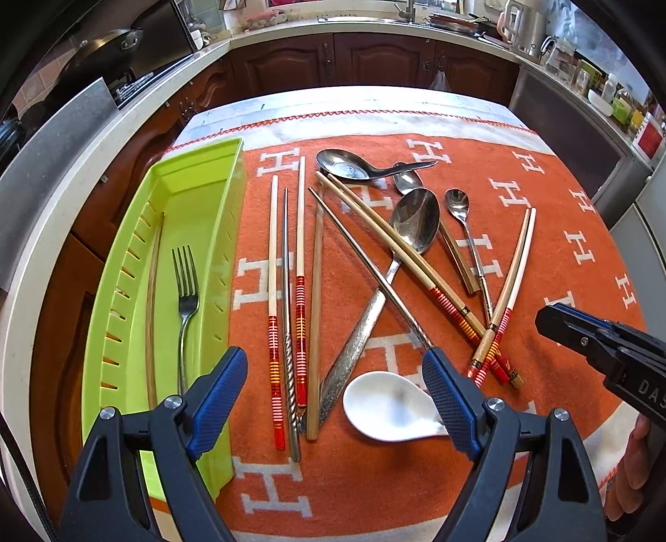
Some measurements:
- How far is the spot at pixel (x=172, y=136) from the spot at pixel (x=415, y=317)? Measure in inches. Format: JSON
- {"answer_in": 21.7}
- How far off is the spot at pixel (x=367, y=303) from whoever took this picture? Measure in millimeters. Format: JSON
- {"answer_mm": 179}
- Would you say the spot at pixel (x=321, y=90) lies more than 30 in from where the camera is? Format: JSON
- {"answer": false}
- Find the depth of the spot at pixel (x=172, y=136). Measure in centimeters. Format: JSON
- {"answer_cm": 39.1}
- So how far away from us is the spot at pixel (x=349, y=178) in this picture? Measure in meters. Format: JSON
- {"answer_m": 0.231}
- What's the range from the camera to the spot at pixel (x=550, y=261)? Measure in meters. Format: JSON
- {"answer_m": 0.186}
